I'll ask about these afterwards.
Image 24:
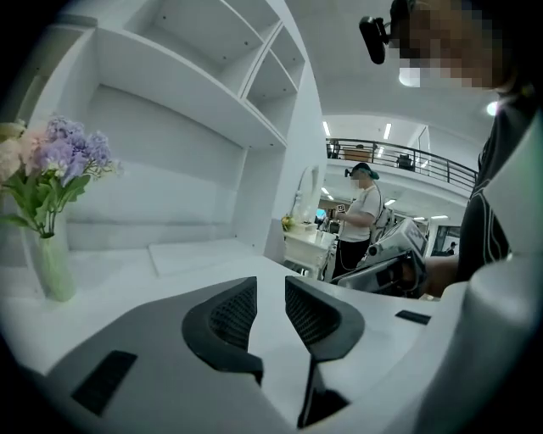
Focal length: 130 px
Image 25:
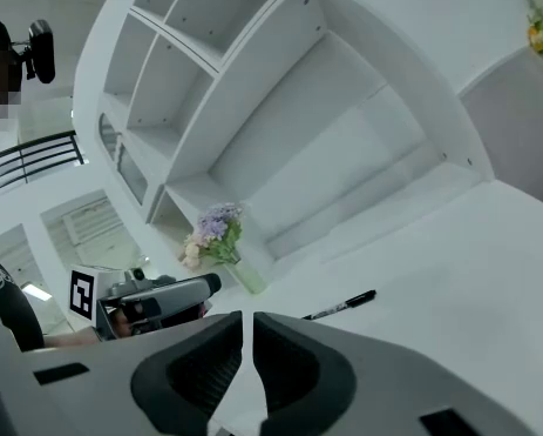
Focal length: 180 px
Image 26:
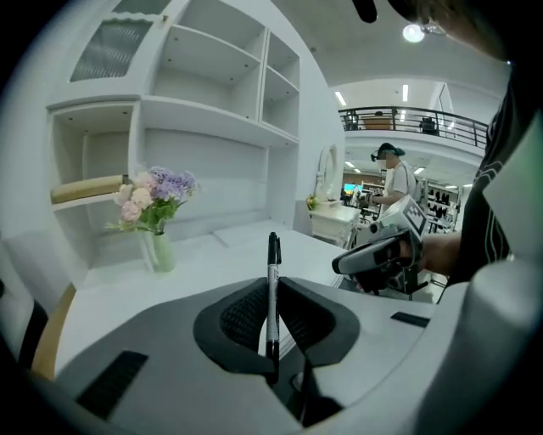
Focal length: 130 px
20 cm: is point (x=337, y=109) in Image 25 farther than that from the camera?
yes

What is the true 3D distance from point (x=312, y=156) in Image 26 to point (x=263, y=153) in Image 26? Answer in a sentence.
That's roughly 72.5 cm.

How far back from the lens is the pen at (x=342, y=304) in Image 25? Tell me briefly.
Close to 27.6 cm.

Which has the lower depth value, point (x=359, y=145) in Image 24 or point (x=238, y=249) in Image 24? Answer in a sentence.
That's point (x=238, y=249) in Image 24.

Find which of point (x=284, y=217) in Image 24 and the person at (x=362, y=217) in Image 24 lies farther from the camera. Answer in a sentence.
Point (x=284, y=217) in Image 24 is farther.

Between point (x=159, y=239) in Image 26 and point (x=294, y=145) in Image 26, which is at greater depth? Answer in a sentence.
It's point (x=294, y=145) in Image 26.

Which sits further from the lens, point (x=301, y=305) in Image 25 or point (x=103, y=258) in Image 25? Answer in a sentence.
I'd go with point (x=103, y=258) in Image 25.

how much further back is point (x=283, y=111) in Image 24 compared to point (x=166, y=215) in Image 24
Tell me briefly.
About 12.3 cm further away.

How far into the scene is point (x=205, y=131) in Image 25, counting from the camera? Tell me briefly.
50.7 cm, roughly.

